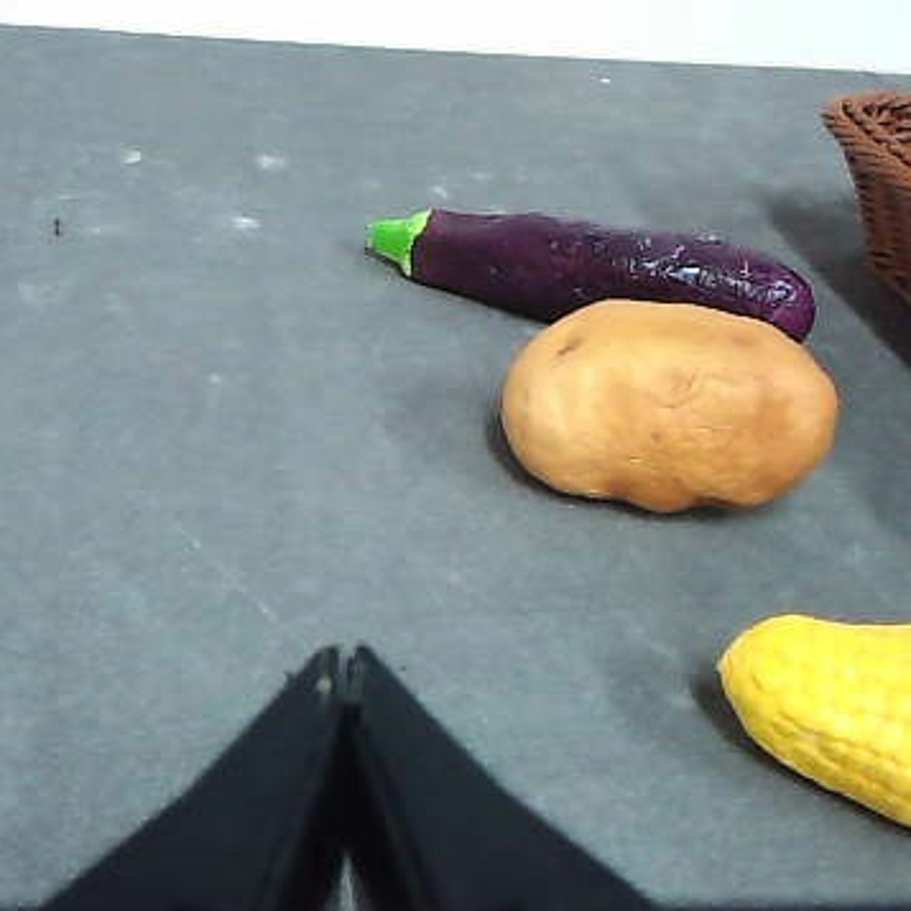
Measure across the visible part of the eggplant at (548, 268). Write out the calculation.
Real size: about 17.2 cm
Edge pixels: (365, 245), (816, 303)
Apparent size = sqrt((816 - 365)^2 + (303 - 245)^2) = 455 px
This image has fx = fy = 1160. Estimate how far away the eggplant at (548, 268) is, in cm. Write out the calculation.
Distance from the camera = focal length * real size / apparent size = 1160 * 17.2 / 455 = 43.9 cm
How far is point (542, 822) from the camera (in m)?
0.091
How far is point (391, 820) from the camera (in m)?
0.091
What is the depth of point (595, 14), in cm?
73.6
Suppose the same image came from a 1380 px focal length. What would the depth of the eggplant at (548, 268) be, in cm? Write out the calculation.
Distance from the camera = focal length * real size / apparent size = 1380 * 17.2 / 455 = 52.2 cm
